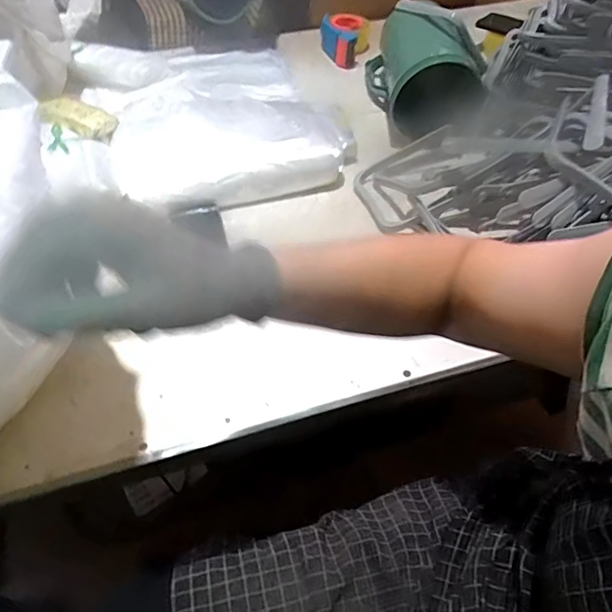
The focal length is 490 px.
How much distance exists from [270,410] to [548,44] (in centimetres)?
73.3

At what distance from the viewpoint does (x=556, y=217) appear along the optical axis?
637 millimetres

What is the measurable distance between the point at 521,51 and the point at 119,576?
1.211 m

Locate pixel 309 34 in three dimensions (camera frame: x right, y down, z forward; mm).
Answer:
(7, -662, 1188)

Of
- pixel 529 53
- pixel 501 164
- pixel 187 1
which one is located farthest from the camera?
pixel 187 1

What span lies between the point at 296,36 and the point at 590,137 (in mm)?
771

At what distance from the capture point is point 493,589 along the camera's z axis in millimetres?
410

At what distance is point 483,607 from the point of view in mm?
405

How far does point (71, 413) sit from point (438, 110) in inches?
31.27

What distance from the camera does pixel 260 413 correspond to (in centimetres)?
57.4

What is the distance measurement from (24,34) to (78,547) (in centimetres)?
94.1

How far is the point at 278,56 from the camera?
106.6 cm

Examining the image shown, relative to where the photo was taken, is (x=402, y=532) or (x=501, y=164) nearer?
(x=402, y=532)

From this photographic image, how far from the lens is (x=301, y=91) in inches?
39.40

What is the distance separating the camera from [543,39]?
79.7 centimetres

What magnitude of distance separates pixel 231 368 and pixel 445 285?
0.290 metres

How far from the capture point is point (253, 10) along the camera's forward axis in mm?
1129

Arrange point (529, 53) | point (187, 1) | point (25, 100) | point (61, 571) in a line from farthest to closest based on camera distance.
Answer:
1. point (187, 1)
2. point (61, 571)
3. point (529, 53)
4. point (25, 100)

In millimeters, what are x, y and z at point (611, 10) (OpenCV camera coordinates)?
(465, -449, 754)

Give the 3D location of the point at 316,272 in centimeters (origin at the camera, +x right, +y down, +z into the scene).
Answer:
(0.8, -2.5, 37.2)

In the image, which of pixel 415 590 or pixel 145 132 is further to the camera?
pixel 145 132

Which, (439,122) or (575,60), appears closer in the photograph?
(575,60)

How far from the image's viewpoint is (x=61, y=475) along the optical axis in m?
0.535
